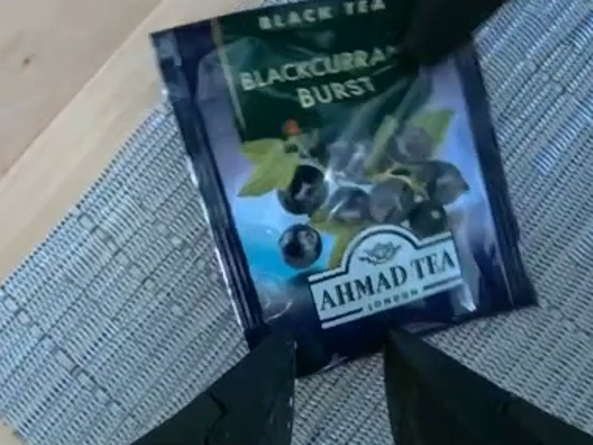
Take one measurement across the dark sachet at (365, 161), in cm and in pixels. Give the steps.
Real size ~ 6.9 cm
Edges: (206, 211), (490, 123)
Size in pixels = sqrt((490 - 206)**2 + (211 - 123)**2) = 297 px
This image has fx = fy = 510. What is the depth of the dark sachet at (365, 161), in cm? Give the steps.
Distance from the camera = focal length * real size / size in pixels = 510 * 6.9 / 297 = 11.8 cm
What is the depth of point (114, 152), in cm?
11.7
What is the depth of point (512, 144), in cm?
12.3
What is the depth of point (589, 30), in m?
0.126
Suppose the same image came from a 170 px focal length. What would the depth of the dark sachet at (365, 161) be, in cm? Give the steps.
Distance from the camera = focal length * real size / size in pixels = 170 * 6.9 / 297 = 3.9 cm
